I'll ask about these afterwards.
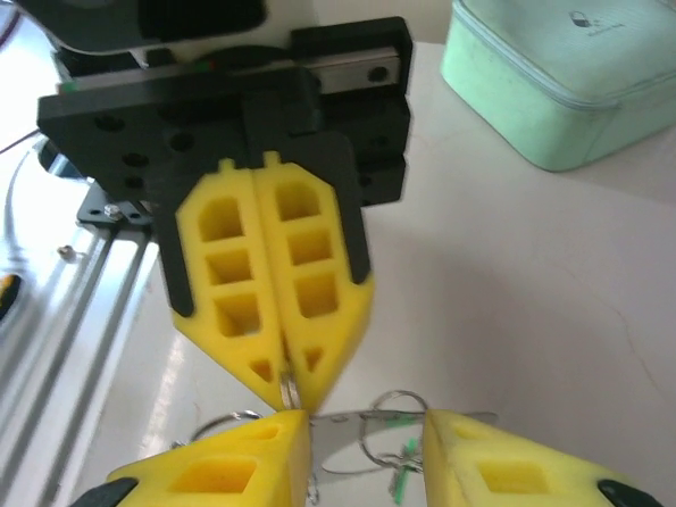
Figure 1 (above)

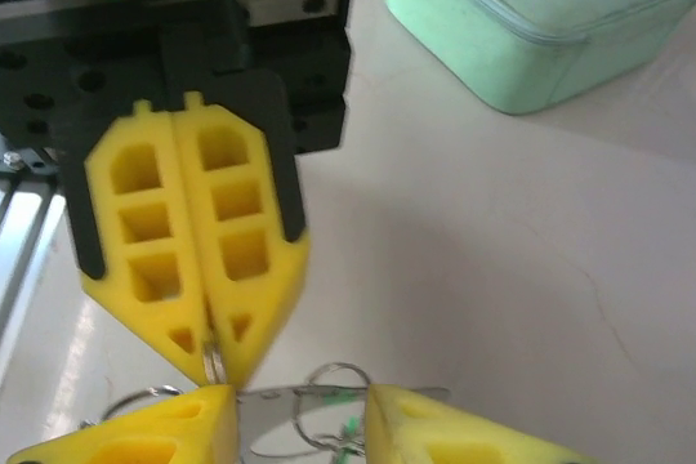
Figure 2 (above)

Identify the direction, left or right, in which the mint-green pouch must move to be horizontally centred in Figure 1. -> left
